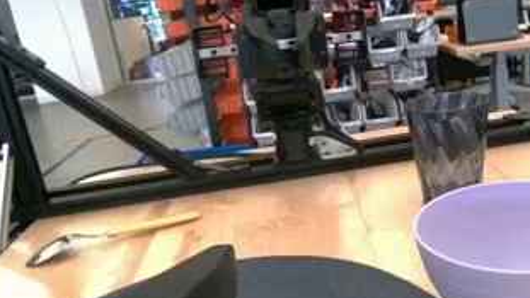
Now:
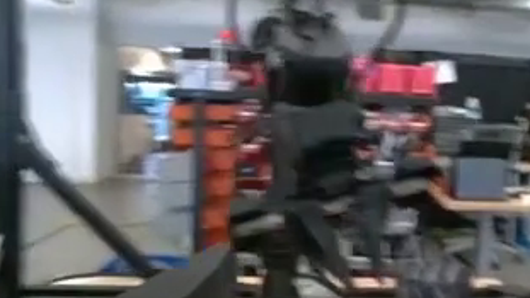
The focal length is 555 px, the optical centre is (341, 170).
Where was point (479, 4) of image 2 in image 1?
out of view
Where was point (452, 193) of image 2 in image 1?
[461, 39]
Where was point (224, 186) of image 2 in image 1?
[229, 72]
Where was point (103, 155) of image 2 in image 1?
[106, 65]
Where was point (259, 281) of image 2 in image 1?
[274, 148]
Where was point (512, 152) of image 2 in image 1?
out of view
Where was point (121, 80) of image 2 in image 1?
out of view
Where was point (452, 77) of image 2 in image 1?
out of view
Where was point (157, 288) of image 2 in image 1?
on the gripper
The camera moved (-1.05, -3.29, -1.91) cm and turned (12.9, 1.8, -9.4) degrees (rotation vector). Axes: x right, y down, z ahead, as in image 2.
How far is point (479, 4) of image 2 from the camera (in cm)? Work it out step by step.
Match in image 1: out of view, so can't triangulate
Depth by eye ≈ 503.3 cm
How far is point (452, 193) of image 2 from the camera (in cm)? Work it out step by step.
Match in image 1: (461, 39)
Lens distortion: small
Corrected for the turn = (461, 39) rotated by (-12.9, -1.8, 9.4) degrees = (449, 185)
Disparity in y = 185 − 193 = -8 px, too small to triangulate
Depth by eye ≈ 247.9 cm
